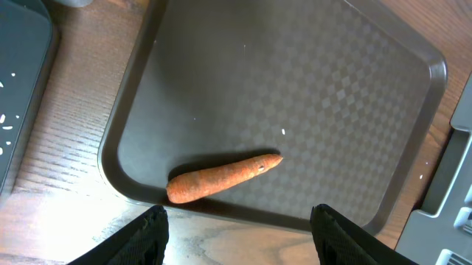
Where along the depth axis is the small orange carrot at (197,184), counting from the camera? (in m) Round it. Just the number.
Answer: 0.23
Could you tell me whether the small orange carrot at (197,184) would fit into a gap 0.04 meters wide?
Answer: yes
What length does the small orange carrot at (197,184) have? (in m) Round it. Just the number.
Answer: 0.13
